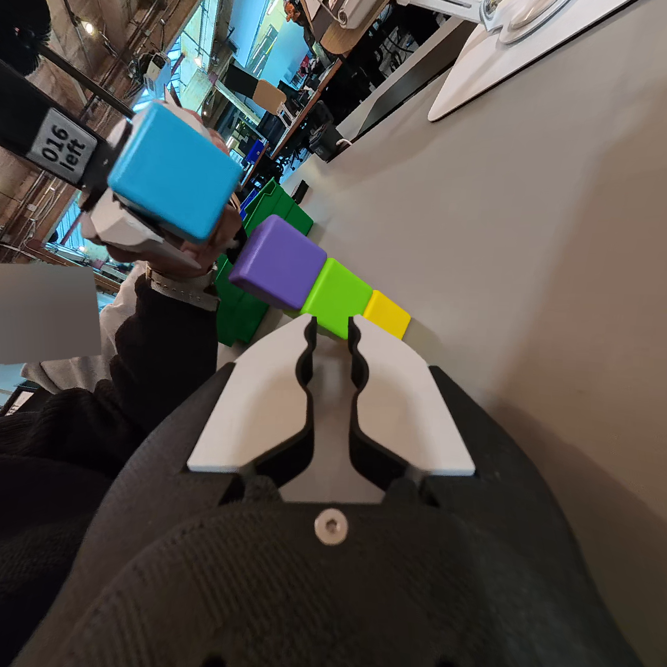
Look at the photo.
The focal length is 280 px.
distance camera to the surface at x=511, y=315: 15.8cm
estimated depth of the surface at x=333, y=73: 174.8cm
greater camera distance (the surface at x=141, y=356, the surface at x=451, y=339): The surface at x=141, y=356
